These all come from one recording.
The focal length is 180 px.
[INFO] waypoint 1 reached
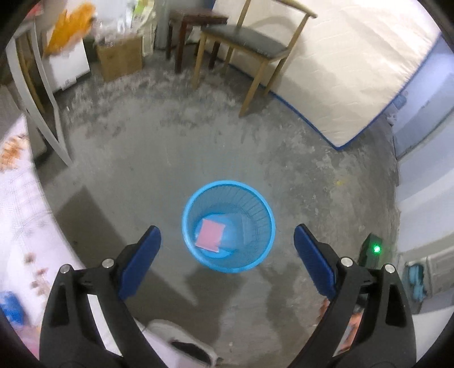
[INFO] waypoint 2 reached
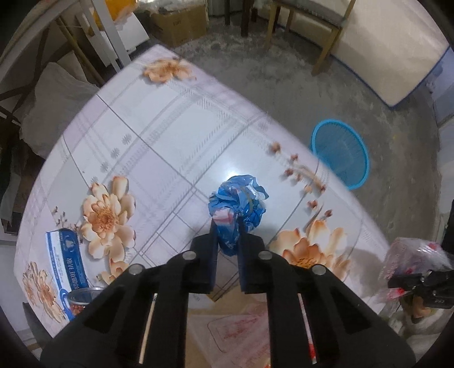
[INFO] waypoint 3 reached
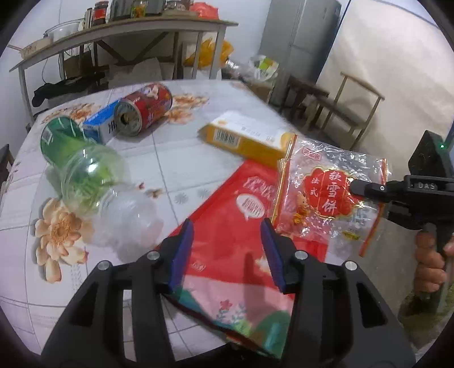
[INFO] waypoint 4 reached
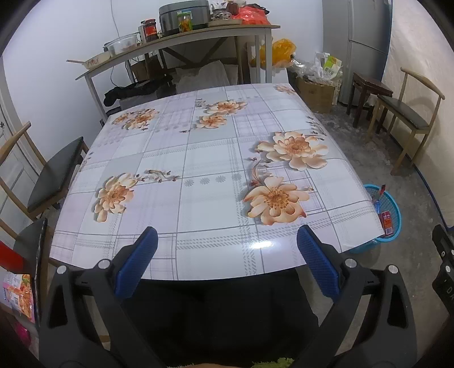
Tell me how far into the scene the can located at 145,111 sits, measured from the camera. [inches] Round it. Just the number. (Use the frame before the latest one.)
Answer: 8
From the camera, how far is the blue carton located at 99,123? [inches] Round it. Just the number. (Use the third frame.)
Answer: 8
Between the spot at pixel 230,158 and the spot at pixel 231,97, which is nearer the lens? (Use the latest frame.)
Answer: spot at pixel 230,158
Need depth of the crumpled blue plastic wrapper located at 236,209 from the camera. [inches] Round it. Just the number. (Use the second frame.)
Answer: 4
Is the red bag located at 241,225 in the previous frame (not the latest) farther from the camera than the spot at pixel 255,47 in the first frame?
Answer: No.
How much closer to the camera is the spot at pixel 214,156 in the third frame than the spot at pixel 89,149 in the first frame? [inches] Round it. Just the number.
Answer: 15
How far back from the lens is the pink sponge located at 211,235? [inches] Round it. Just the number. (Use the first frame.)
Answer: 22
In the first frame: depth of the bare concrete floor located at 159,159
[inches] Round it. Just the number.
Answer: 28
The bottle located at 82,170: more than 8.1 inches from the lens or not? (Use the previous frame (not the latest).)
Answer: No.
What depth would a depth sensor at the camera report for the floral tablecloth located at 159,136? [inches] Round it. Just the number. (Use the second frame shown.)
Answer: 8
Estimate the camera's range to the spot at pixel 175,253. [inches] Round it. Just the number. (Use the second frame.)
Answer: 6
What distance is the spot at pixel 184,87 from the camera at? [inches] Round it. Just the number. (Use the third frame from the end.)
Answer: 8
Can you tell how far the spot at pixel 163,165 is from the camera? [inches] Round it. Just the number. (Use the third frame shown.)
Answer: 8
